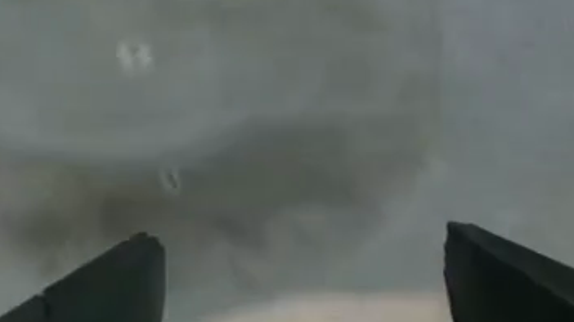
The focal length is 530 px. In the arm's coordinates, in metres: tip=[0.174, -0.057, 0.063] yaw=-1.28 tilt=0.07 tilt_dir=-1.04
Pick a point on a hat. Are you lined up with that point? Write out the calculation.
Hat: at (280, 93)
Spot straight below the gripper: (267, 135)
Error right in the picture ≈ 0.004 m
Error up in the picture ≈ 0.014 m
Picture right, in the arm's axes = (cos(yaw), sin(yaw)) = (cos(-1.28), sin(-1.28)) = (0.287, -0.958)
Picture up, in the arm's axes = (-sin(yaw), cos(yaw)) = (0.958, 0.287)
Move = error right × picture right + error up × picture up = 0.004 × (0.287, -0.958) + 0.014 × (0.958, 0.287) = (0.015, 0.000) m
New position = tip + move = (0.174, -0.057) + (0.015, 0.000) = (0.189, -0.057) m
Length of the move = √(0.015² + 0.000²) = 0.015 m
Lined up (within 0.02 m)? 0.015 < 0.02, so yes
